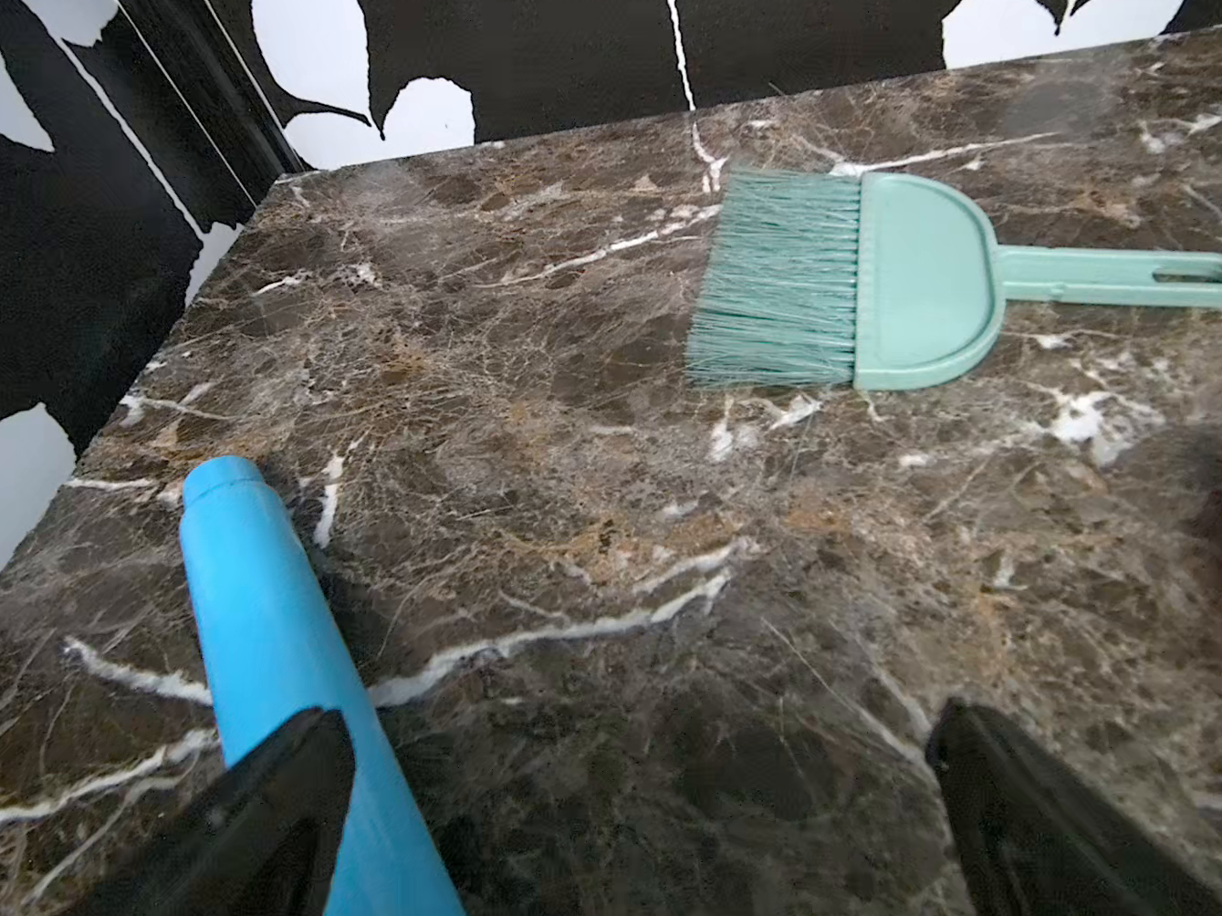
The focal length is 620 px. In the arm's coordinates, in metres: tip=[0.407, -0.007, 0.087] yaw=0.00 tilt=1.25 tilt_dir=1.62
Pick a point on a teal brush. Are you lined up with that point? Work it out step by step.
Teal brush: at (861, 275)
Going straight down, the gripper lands at: (691, 838)
Error right in the image ≈ 0.080 m
Error up in the image ≈ 0.174 m
Image right, in the arm's axes = (cos(yaw), sin(yaw)) = (cos(0.00), sin(0.00)) = (1.000, 0.000)
Image up, in the arm's axes = (-sin(yaw), cos(yaw)) = (0.000, 1.000)
Move = error right × image right + error up × image up = 0.080 × (1.000, 0.000) + 0.174 × (0.000, 1.000) = (0.080, 0.174) m
Target = tip + move = (0.407, -0.007) + (0.080, 0.174) = (0.487, 0.167) m
Distance to move = √(0.080² + 0.174²) = 0.192 m
Lined up (within 0.02 m)? 0.192 ≥ 0.02, so no
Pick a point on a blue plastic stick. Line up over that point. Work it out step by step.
Blue plastic stick: at (276, 659)
Going straight down, the gripper lands at: (691, 838)
Error right in the image ≈ -0.103 m
Error up in the image ≈ 0.034 m
Image right, in the arm's axes = (cos(yaw), sin(yaw)) = (cos(0.00), sin(0.00)) = (1.000, 0.000)
Image up, in the arm's axes = (-sin(yaw), cos(yaw)) = (0.000, 1.000)
Move = error right × image right + error up × image up = -0.103 × (1.000, 0.000) + 0.034 × (0.000, 1.000) = (-0.103, 0.034) m
Target = tip + move = (0.407, -0.007) + (-0.103, 0.034) = (0.304, 0.027) m
Distance to move = √((-0.103)² + 0.034²) = 0.108 m
Lined up before moving (within 0.02 m)? 0.108 ≥ 0.02, so no
